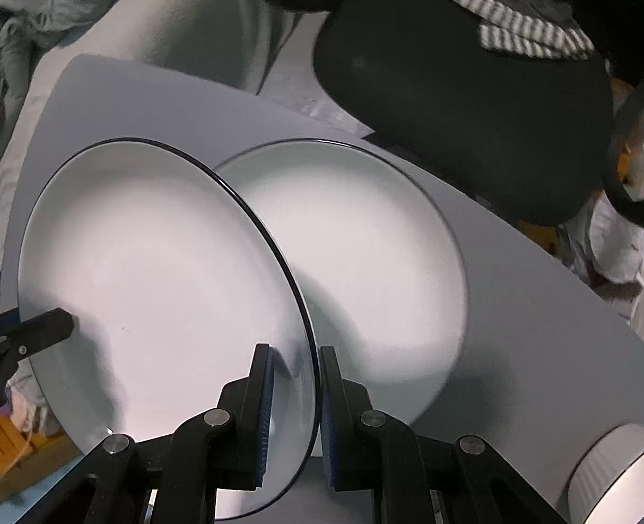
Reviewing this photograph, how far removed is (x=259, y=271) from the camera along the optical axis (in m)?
0.11

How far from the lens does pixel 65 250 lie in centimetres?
12.9

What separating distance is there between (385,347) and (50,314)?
184 mm

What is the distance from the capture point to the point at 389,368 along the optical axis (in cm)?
17.3

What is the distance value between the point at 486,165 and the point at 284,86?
739 millimetres

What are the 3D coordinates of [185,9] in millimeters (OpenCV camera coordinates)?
(-289, -580, 531)

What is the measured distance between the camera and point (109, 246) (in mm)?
130

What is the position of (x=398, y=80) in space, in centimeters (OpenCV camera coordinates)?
(10.9, -24.7, 39.2)

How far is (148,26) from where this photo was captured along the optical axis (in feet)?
1.64

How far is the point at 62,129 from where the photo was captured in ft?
0.78

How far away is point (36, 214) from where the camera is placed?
0.11 meters

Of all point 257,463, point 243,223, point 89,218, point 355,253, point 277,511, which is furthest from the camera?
point 277,511

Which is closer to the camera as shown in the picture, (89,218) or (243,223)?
(243,223)

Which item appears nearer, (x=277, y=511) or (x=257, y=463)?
(x=257, y=463)

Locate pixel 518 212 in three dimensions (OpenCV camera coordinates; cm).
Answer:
(27.4, -7.0, 39.3)

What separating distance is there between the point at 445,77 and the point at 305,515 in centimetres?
52.6

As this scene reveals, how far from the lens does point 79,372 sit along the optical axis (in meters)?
0.14

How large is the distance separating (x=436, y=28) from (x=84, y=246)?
0.51m

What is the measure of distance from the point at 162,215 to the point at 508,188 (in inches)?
16.48

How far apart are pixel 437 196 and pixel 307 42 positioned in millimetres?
964

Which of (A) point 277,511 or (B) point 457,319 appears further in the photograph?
(A) point 277,511

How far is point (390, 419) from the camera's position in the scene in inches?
2.99

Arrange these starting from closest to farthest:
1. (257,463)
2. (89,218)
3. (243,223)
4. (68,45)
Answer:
(257,463) < (243,223) < (89,218) < (68,45)
